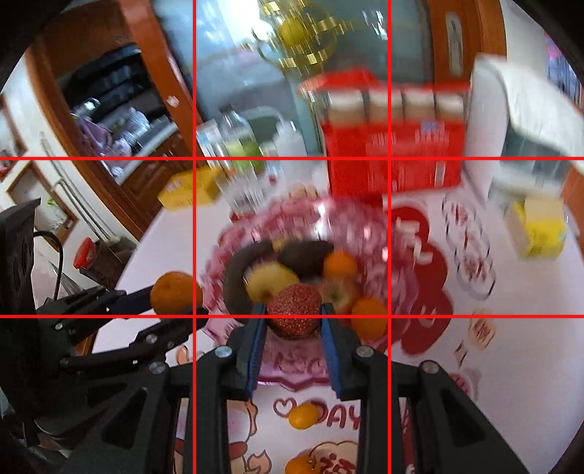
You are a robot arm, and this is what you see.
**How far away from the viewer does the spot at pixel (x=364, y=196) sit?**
Estimated at 390 mm.

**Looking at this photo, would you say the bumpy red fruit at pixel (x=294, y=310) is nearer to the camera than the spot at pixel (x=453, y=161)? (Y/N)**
Y

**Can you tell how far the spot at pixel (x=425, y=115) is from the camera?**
About 266 mm from the camera.

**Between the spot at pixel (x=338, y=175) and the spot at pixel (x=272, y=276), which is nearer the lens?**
Pretty sure it's the spot at pixel (x=272, y=276).

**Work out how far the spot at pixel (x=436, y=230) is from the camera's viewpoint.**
Roughly 322 mm from the viewpoint.

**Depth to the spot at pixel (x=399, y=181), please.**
About 358 mm.

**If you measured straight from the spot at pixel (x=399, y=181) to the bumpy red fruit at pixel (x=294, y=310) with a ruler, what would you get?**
It's about 353 mm.

